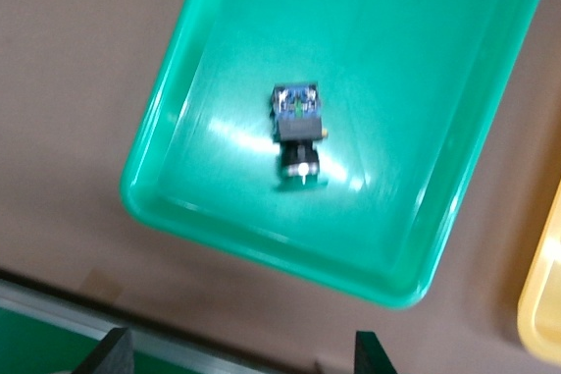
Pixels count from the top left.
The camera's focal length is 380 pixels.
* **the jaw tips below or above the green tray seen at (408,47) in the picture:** Below.
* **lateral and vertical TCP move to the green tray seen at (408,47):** Right by 12.5 cm; up by 16.9 cm.
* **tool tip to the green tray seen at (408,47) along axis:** 16.9 cm.
